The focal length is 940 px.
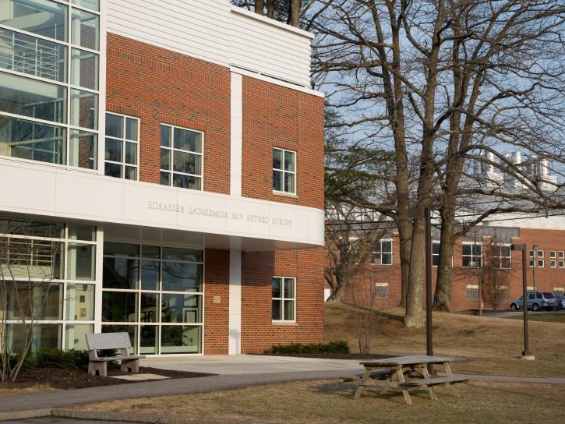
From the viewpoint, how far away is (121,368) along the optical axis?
821 inches

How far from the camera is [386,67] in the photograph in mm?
38242

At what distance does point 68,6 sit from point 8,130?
3417 millimetres

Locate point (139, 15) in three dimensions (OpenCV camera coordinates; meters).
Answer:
(-4.03, -5.53, 26.37)

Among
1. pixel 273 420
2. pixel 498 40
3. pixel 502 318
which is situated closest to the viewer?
pixel 273 420

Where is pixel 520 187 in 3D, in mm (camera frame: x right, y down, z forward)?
(9622, -991, 38124)

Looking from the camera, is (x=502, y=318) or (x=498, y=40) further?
(x=502, y=318)

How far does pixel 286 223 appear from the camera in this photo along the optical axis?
28.1 metres

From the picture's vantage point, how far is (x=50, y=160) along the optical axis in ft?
69.6

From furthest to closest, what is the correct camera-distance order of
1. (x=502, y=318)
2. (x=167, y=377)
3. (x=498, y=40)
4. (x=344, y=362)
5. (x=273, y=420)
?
(x=502, y=318)
(x=498, y=40)
(x=344, y=362)
(x=167, y=377)
(x=273, y=420)

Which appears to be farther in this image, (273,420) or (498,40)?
(498,40)

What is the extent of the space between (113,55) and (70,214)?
6.12 metres

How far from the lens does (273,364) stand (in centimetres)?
2469

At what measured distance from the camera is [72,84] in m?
21.8

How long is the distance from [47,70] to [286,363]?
9828 mm

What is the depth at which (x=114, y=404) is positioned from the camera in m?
15.1

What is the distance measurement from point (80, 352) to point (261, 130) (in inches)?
455

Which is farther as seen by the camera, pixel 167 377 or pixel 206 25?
pixel 206 25

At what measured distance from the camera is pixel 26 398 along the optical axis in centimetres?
1582

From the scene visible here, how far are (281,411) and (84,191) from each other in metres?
8.99

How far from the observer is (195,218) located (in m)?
25.1

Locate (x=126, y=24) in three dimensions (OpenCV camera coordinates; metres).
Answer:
(-4.33, -5.21, 26.05)

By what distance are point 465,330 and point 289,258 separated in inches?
463
